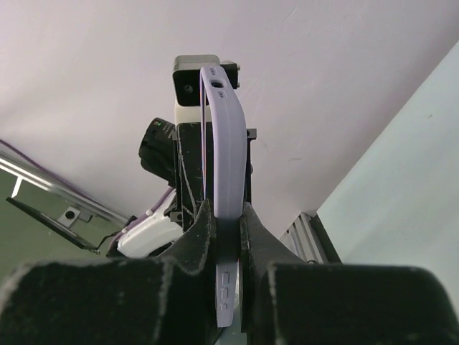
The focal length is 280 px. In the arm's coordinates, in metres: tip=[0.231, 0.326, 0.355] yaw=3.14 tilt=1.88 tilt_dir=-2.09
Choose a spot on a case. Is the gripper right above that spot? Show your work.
Case: at (228, 158)
Where the gripper would land: right of the picture
Error right in the picture ≈ 0.028 m (as if seen from straight overhead; perspective puts the point's pixel left of the landing spot)
Error up in the picture ≈ -0.031 m
Picture right, in the arm's axes = (cos(yaw), sin(yaw)) = (cos(3.14), sin(3.14)) = (-1.000, 0.002)
Picture up, in the arm's axes = (-sin(yaw), cos(yaw)) = (-0.002, -1.000)
Move = error right * picture right + error up * picture up = 0.028 * (-1.000, 0.002) + (-0.031) * (-0.002, -1.000) = (-0.028, 0.031) m
Target = tip + move = (0.231, 0.326) + (-0.028, 0.031) = (0.203, 0.357) m
Distance to move = sqrt((-0.028)^2 + 0.031^2) = 0.042 m
Lined up (within 0.02 m)? 0.042 >= 0.02, so no
